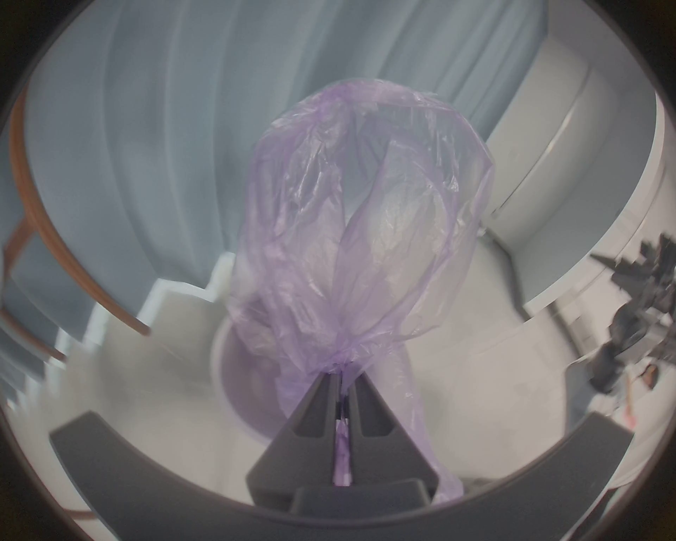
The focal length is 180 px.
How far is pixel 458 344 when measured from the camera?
1.945ft

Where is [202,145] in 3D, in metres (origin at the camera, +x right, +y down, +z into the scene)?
(-0.232, -0.215, 0.225)

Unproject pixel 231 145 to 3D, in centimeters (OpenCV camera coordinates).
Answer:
(-19.2, -22.5, 25.7)

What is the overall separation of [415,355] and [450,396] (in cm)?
18.8

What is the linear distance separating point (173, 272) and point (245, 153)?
0.329 m

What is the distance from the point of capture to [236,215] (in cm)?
39.4

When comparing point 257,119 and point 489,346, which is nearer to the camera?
point 257,119

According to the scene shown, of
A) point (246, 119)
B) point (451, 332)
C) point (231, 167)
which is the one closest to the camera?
point (246, 119)

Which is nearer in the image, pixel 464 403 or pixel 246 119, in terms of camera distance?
pixel 246 119

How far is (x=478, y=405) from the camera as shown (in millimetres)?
452

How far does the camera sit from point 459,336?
62.1cm

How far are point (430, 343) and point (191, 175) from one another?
77.3 centimetres

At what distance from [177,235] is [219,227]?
140 mm

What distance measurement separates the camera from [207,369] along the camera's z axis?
33.1cm

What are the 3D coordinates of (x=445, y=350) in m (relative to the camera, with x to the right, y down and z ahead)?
(0.385, 0.282, 0.561)

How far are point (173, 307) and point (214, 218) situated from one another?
0.268 meters

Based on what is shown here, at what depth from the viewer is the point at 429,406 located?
418 millimetres

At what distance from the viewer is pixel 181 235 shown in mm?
267

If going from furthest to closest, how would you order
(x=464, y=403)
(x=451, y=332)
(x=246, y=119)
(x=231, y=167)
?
(x=451, y=332)
(x=464, y=403)
(x=231, y=167)
(x=246, y=119)

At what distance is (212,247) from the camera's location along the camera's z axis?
386 millimetres

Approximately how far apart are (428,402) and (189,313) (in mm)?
708

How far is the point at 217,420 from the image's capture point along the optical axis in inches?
10.72
